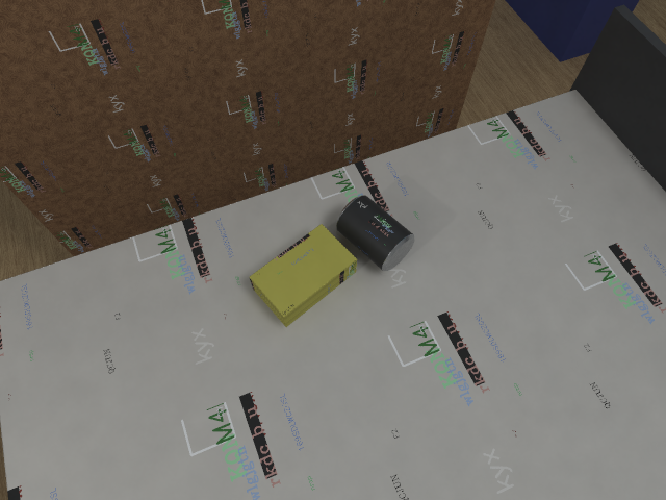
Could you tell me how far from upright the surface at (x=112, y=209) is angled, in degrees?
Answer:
0 degrees.
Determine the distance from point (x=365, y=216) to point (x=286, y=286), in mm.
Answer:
163 mm.
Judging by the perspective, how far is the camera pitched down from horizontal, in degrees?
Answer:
61 degrees.
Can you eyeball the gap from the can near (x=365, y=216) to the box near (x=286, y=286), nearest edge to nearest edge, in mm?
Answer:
17 mm.
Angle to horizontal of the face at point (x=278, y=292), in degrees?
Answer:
0 degrees.
